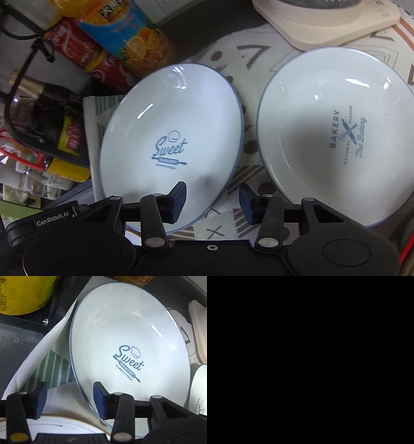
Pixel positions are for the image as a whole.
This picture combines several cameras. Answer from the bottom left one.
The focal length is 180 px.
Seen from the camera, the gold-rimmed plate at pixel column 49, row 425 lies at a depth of 14.9 centimetres.
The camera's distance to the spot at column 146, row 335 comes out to 27.3 centimetres.
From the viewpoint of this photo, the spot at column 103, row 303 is 21.9 centimetres away.
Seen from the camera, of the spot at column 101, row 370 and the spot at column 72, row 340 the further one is the spot at column 101, row 370.
